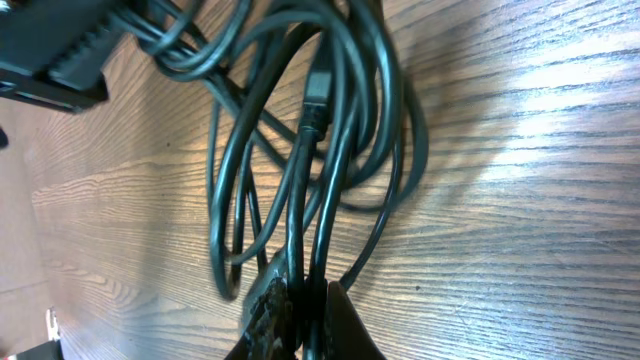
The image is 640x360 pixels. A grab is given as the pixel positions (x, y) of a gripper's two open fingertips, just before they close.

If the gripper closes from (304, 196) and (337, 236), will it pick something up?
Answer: No

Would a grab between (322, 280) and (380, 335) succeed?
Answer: No

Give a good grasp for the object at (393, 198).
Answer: [[360, 216], [401, 243]]

